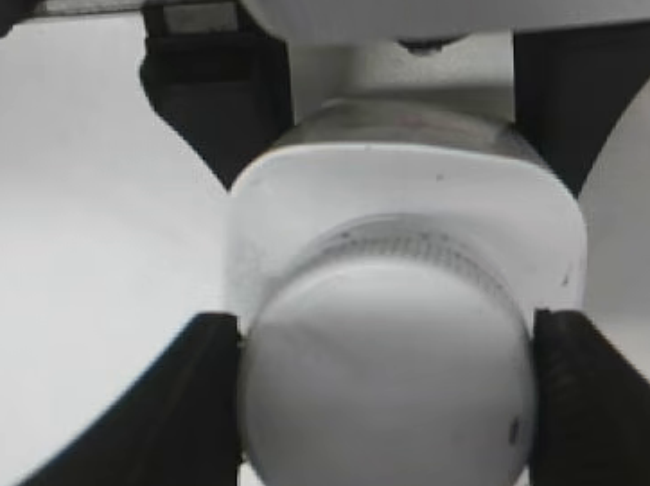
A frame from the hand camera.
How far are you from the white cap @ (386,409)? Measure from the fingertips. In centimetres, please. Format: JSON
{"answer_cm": 1.2}
